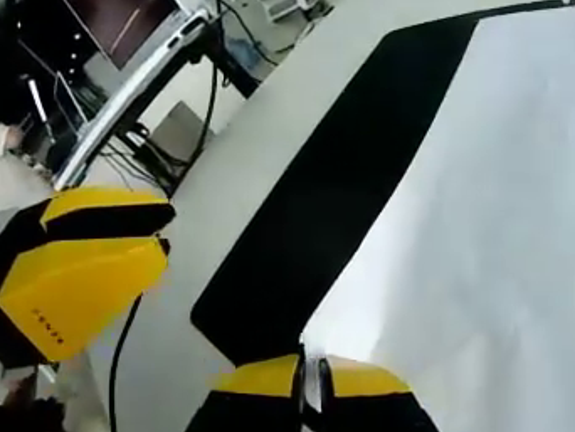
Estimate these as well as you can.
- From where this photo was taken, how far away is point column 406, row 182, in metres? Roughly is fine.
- About 0.17 metres from the camera.
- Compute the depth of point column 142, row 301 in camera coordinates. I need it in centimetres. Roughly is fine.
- 29 centimetres or so.
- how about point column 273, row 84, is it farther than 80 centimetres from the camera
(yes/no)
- no
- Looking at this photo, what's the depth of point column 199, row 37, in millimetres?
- Roughly 386 millimetres.
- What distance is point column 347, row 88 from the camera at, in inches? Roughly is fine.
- Looks like 11 inches.
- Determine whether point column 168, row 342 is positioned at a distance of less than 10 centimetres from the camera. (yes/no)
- no
